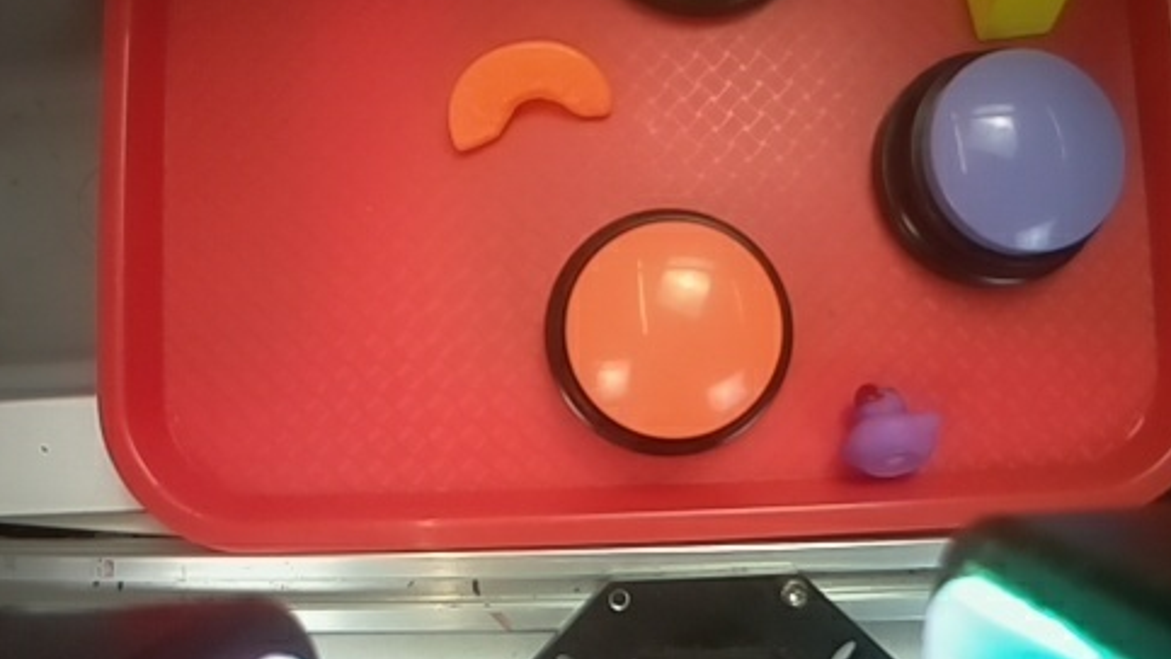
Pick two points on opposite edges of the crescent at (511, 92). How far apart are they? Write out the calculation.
Physical size ≈ 5.5 cm
Endpoints: (450, 108), (598, 70)
Size in the image = √((598 − 450)² + (108 − 70)²) = 153 px
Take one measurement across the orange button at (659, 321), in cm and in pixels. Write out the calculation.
Physical size ≈ 8.3 cm
Endpoints: (583, 245), (756, 418)
Size in the image = √((756 − 583)² + (418 − 245)²) = 245 px
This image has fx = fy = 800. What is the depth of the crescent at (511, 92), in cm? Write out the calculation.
Depth = focal length × physical size / size in the image = 800 × 5.5 / 153 = 28.8 cm
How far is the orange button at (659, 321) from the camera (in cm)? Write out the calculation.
Depth = focal length × physical size / size in the image = 800 × 8.3 / 245 = 27.1 cm
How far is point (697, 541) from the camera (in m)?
0.284
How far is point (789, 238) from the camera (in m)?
0.297
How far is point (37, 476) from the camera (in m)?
0.285
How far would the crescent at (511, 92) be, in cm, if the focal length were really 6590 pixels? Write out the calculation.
Depth = focal length × physical size / size in the image = 6590 × 5.5 / 153 = 236.9 cm
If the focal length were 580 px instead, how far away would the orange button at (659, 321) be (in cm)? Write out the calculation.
Depth = focal length × physical size / size in the image = 580 × 8.3 / 245 = 19.6 cm
